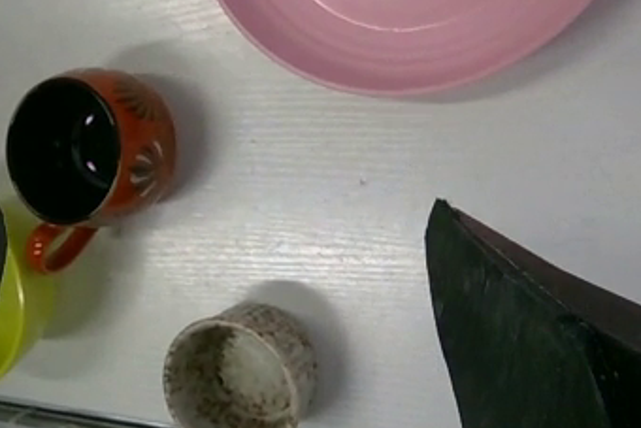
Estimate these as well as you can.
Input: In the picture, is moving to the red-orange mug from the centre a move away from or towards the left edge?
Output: towards
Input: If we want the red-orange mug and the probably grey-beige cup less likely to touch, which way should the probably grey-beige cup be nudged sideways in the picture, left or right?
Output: right
